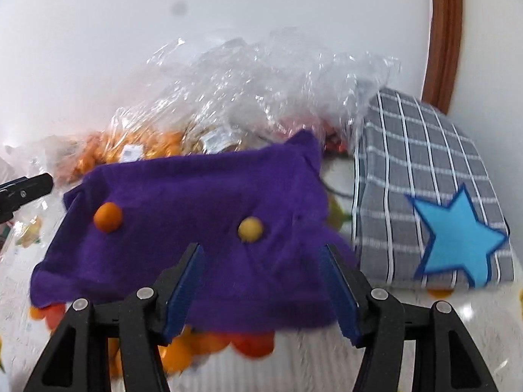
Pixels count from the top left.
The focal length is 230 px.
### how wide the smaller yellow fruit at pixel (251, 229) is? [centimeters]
Approx. 2.7 cm

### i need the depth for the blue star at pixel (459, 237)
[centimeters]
Approx. 19.6 cm

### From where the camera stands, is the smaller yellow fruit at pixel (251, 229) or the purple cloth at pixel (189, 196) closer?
The smaller yellow fruit

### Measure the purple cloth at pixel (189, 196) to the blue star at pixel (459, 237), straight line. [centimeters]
Approx. 35.0 cm

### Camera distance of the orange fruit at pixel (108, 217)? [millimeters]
Approx. 250 mm

